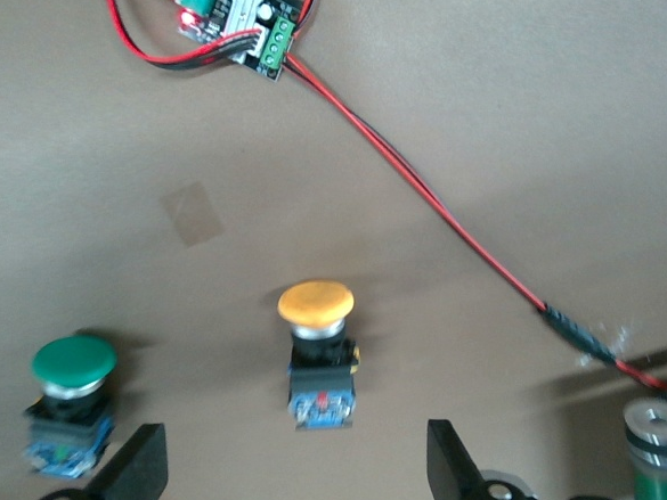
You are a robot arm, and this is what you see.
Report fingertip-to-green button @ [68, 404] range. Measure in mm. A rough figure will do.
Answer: 147 mm
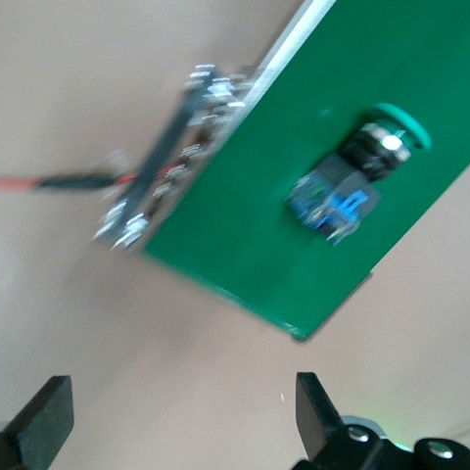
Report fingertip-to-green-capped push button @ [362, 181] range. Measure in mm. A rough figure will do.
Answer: 156 mm
